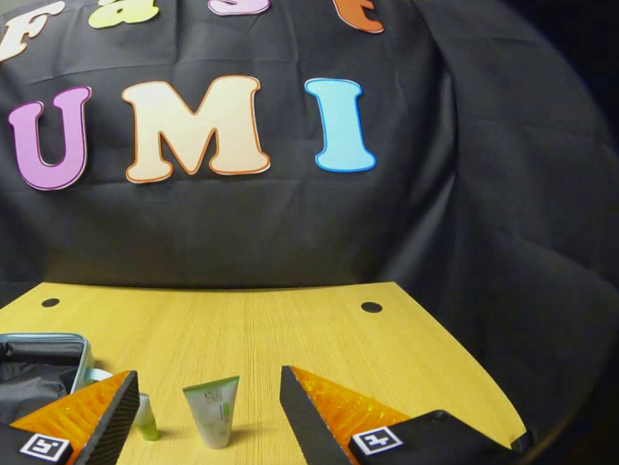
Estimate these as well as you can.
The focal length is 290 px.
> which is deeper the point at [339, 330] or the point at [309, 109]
The point at [309, 109]
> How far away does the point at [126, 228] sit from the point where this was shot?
62.6 cm
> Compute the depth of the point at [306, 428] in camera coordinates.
10.1 cm
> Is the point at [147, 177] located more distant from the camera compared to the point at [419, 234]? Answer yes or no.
No
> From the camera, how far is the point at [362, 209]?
80.8 cm
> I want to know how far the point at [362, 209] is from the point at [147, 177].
57.8 cm
